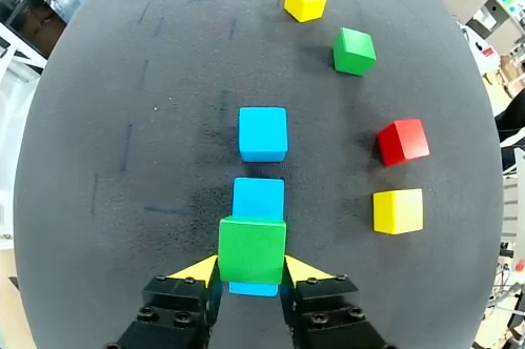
The green cube seen at [253, 244] is approximately 3 centimeters in width.
In this photo, of the yellow cube seen at [398, 209] and the green cube seen at [253, 244], the one closer to the camera is the green cube.
The depth at the end blue cube seen at [264, 139] is 14 centimeters.
